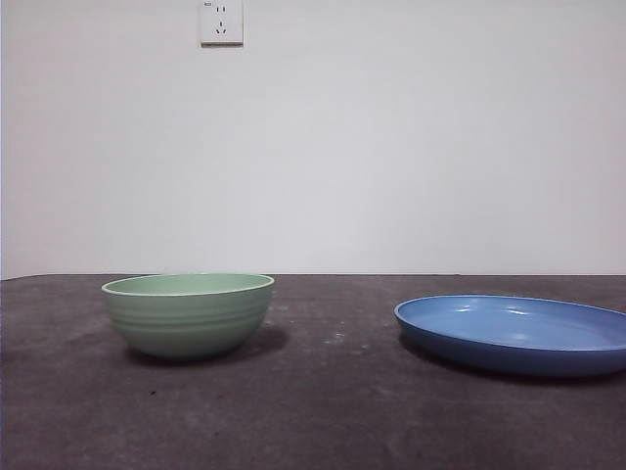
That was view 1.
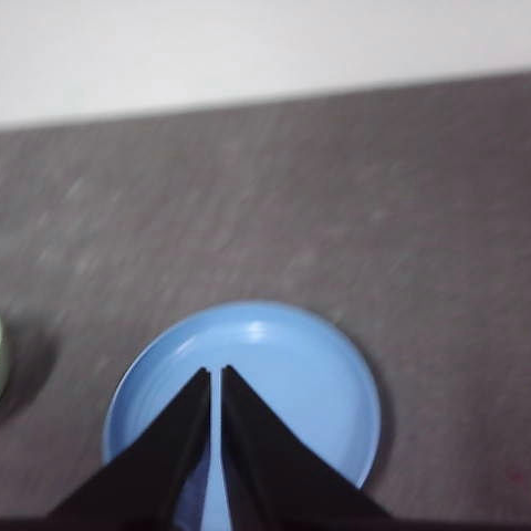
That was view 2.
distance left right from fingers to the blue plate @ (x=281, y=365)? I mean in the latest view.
54 mm to the right
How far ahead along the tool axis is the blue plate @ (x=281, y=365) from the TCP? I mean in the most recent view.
~239 mm
